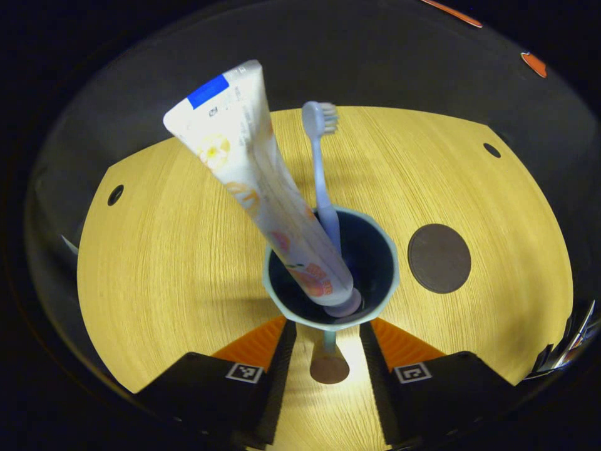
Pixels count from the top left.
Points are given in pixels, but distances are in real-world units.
distance from pixel x=396, y=344 to pixel x=477, y=223? Roughly is fine. Spell it out.
twenty-eight centimetres
distance from pixel x=414, y=124 to pixel x=410, y=371? Roughly is fine. Spell it out.
forty-eight centimetres
distance from pixel x=436, y=100 to pixel x=303, y=150? Roughly is fine. Spell it out.
thirty-six centimetres
In this picture, how far from the camera is pixel x=396, y=344? Roughly is fine. Spell it out.
eight centimetres
Give me the depth of pixel x=204, y=227. Roughly is fine. Spell it out.
twenty-six centimetres
How much more distant than pixel x=410, y=371 is pixel x=303, y=150? Roughly is fine. Spell it out.
twenty-six centimetres
How far into the scene is pixel x=477, y=223, counting from the camera? Roughly is fine. Spell it out.
twenty-three centimetres
For this image, is pixel x=414, y=124 less than 78 centimetres away from the camera?
yes
